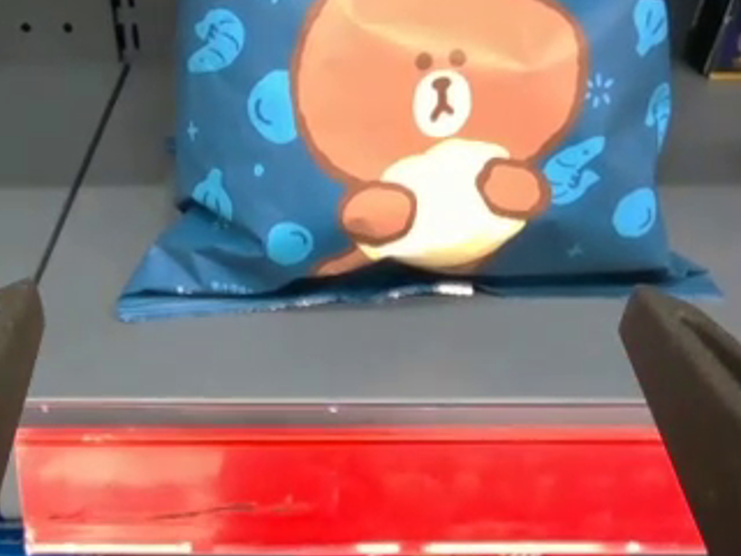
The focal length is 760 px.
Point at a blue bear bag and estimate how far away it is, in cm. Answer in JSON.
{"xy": [429, 68], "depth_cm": 22.1}
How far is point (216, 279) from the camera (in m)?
0.256
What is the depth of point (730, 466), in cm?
9.4
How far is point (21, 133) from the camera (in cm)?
36.7
